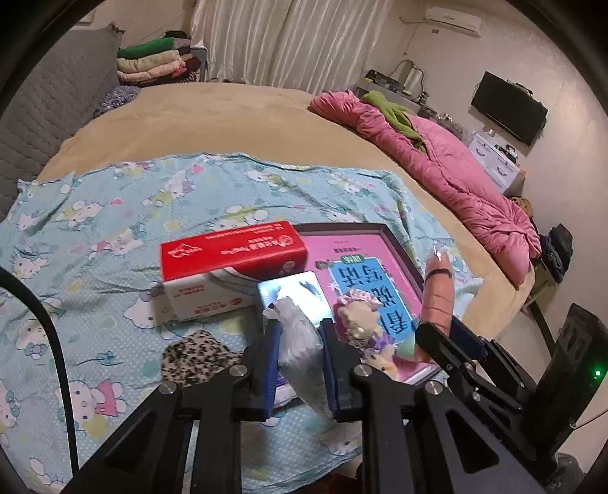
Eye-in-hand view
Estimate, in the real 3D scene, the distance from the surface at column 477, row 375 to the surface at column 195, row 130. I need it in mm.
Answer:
roughly 837 millimeters
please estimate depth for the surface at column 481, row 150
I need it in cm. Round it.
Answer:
roughly 141 centimeters
